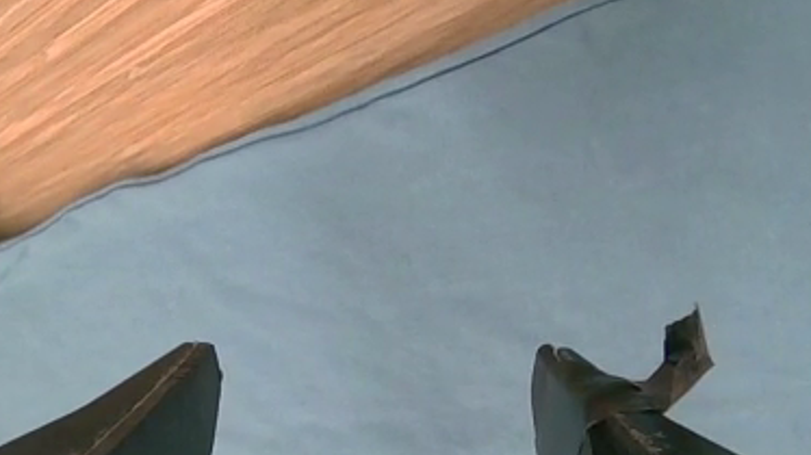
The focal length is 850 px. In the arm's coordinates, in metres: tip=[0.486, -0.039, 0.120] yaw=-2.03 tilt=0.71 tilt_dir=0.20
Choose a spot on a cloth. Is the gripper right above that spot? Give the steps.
Cloth: at (801, 128)
Going straight down, the gripper lands at: (546, 217)
Gap right in the image ≈ 0.060 m
Gap up in the image ≈ 0.031 m
Image right, in the arm's axes = (cos(yaw), sin(yaw)) = (cos(-2.03), sin(-2.03)) = (-0.443, -0.896)
Image up, in the arm's axes = (-sin(yaw), cos(yaw)) = (0.896, -0.443)
Move = gap right × image right + gap up × image up = 0.060 × (-0.443, -0.896) + 0.031 × (0.896, -0.443) = (0.001, -0.067) m
Target = tip + move = (0.486, -0.039) + (0.001, -0.067) = (0.487, -0.106) m
Distance to move = √(0.001² + (-0.067)²) = 0.067 m
Lined up (within 0.02 m)? 0.067 ≥ 0.02, so no
